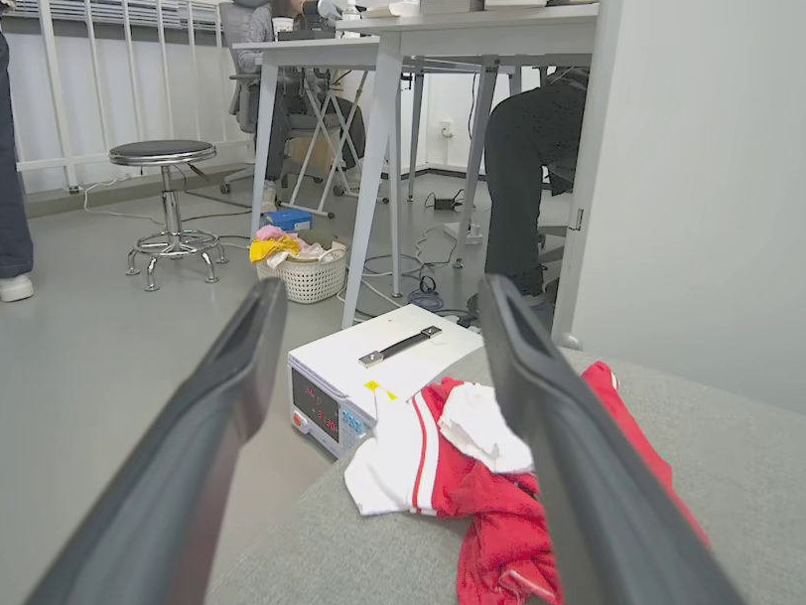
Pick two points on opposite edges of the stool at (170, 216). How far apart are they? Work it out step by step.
Real span ~ 41.5 cm
Edges: (160, 140), (176, 259)
Span in pixels = sqrt((176 - 160)**2 + (259 - 140)**2) = 120 px
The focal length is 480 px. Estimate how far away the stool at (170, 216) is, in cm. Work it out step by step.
Depth = focal length * real span / span in pixels = 480 * 41.5 / 120 = 166.0 cm
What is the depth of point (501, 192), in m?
1.25
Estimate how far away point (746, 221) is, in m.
0.59
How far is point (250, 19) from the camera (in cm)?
240.3
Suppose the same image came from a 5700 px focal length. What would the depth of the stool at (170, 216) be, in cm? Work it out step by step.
Depth = focal length * real span / span in pixels = 5700 * 41.5 / 120 = 1971.2 cm
